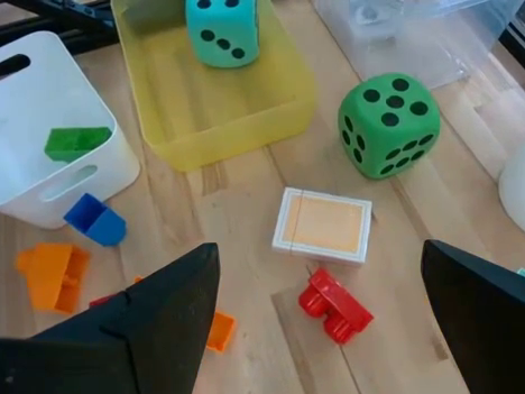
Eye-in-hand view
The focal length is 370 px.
Query: Putting the orange block seen at (x=51, y=264) and the red block seen at (x=327, y=299) in a lunchbox without changing their sideways order in the image, on which side does the orange block seen at (x=51, y=264) end up: left or right? Answer in JSON.
Result: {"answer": "left"}
Query: Would a robot be mistaken if it reported that the green die seen at (x=389, y=119) appears right of the orange block seen at (x=51, y=264) in the camera image? Answer in JSON.
Result: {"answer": "no"}
